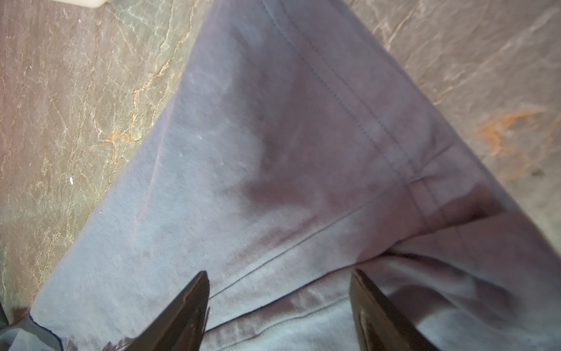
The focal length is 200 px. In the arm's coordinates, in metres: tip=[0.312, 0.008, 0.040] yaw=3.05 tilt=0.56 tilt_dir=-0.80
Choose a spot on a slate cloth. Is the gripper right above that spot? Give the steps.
Slate cloth: pixel (299, 172)
Where the gripper would land: (294, 254)
Offset right in the picture: about 0.003 m
Offset up in the picture: about 0.047 m
Picture right, in the arm's axes = (cos(yaw), sin(yaw)) = (cos(3.05), sin(3.05)) = (-0.996, 0.091)
Picture up, in the arm's axes = (-sin(yaw), cos(yaw)) = (-0.091, -0.996)
Move = offset right * picture right + offset up * picture up = 0.003 * (-0.996, 0.091) + 0.047 * (-0.091, -0.996) = (-0.007, -0.047) m
New position = tip + move = (0.312, 0.008) + (-0.007, -0.047) = (0.305, -0.039) m
Length of the move = sqrt((-0.007)^2 + (-0.047)^2) = 0.048 m
Lined up (within 0.02 m)? 0.048 >= 0.02, so no
